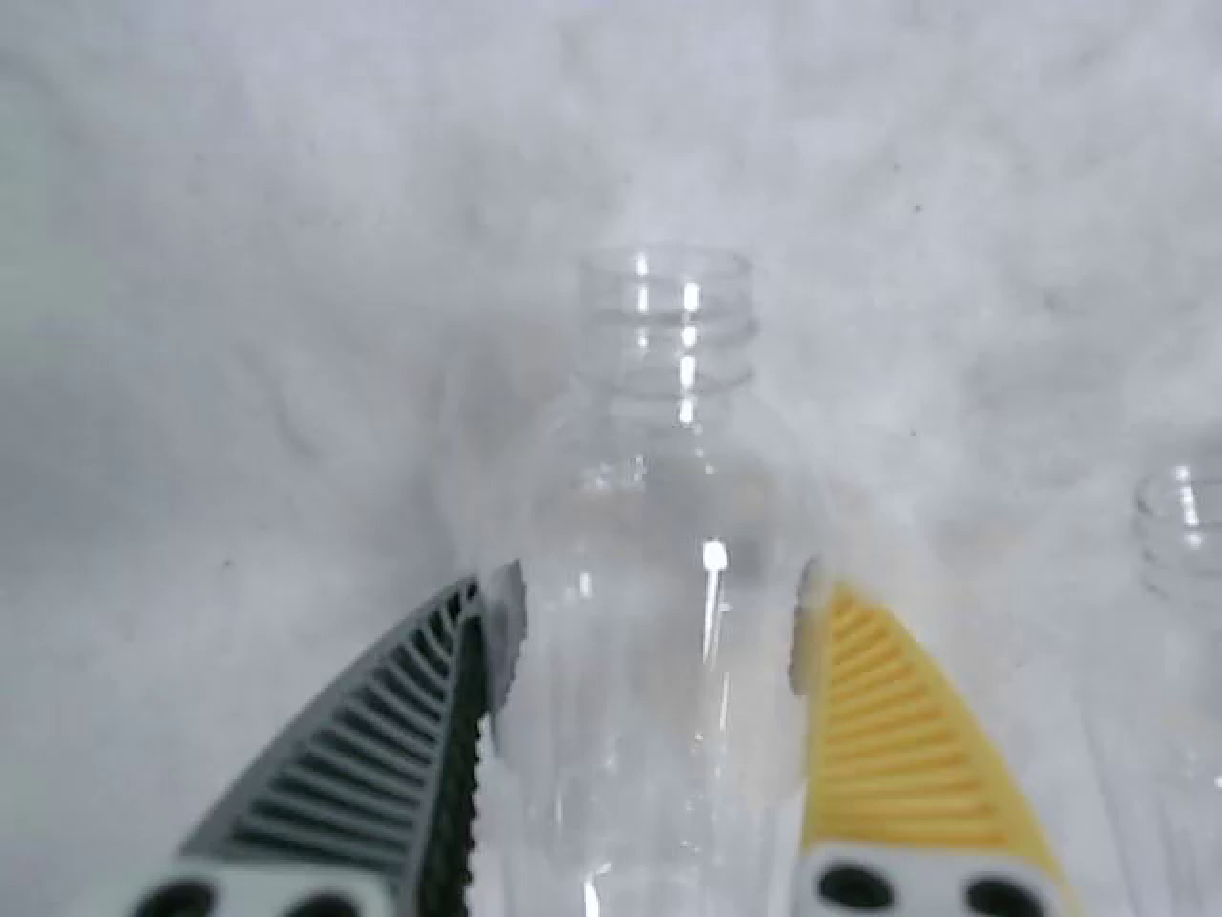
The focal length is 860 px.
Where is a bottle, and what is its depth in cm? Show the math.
Position in the image: (659, 514)
Edge pixels: (482, 581), (799, 581)
Apparent size = 799 - 482 = 317 px
Real size ≈ 5.0 cm
Depth = focal length * real size / apparent size = 860 * 5.0 / 317 = 13.6 cm
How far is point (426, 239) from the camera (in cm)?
11.4
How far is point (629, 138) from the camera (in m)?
0.11
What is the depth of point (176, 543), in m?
0.13
